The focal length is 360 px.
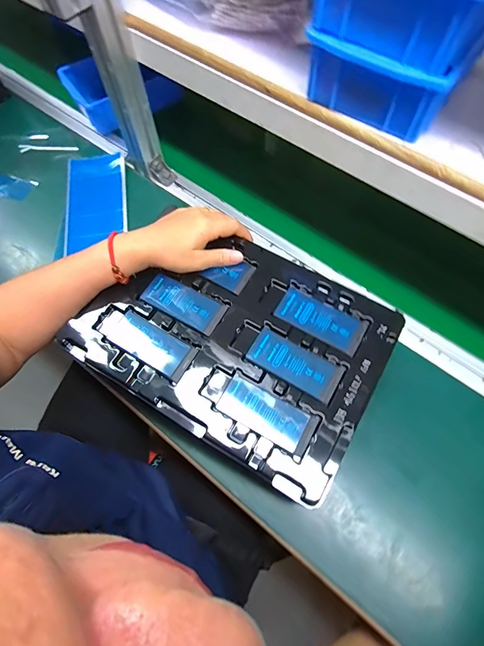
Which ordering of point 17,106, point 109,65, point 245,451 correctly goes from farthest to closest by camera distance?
point 17,106, point 109,65, point 245,451

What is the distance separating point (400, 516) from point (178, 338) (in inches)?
12.97

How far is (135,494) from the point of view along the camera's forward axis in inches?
13.84

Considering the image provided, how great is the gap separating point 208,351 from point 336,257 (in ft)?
2.400

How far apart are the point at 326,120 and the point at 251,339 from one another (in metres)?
0.245

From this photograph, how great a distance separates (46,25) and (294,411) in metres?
1.402

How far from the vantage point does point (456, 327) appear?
844mm

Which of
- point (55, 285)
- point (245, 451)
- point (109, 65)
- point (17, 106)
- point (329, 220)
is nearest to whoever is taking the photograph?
point (245, 451)

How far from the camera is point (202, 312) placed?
0.427 metres

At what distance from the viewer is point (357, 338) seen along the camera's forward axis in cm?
40.5

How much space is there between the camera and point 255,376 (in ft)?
1.290

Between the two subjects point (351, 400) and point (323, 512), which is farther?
point (323, 512)

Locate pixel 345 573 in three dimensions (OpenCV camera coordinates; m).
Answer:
(0.114, 0.275, 0.398)

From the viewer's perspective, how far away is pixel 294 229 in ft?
3.436

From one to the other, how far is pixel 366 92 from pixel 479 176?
132 millimetres

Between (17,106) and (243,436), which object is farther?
(17,106)

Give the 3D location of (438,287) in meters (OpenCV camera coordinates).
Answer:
(0.481, -0.087, 0.891)

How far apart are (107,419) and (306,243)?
0.702 m

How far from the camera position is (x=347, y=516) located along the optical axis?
1.378 ft

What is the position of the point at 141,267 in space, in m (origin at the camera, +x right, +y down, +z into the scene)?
(-0.119, -0.066, 0.429)

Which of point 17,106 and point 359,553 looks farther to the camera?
point 17,106

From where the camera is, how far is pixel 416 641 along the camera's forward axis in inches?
14.62

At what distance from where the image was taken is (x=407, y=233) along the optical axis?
928mm
